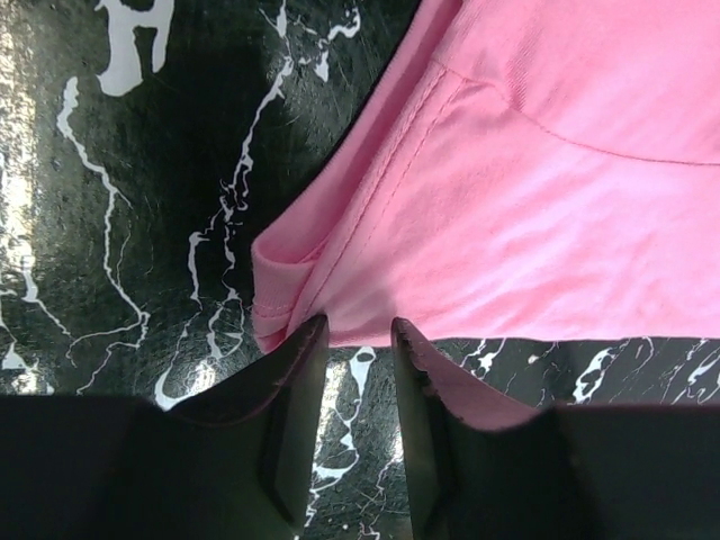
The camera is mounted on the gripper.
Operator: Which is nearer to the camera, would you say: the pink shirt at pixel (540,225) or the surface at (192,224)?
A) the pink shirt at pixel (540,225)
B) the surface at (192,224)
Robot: B) the surface at (192,224)
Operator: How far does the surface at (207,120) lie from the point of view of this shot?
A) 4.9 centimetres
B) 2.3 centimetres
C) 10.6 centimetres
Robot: C) 10.6 centimetres
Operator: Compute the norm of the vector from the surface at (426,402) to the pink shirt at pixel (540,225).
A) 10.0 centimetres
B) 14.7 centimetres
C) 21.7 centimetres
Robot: A) 10.0 centimetres
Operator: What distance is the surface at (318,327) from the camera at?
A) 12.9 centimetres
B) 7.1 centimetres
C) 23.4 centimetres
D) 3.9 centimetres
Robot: A) 12.9 centimetres
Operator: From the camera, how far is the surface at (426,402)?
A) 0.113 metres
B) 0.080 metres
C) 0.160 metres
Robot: B) 0.080 metres
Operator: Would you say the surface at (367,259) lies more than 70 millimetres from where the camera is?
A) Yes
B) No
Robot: A) Yes
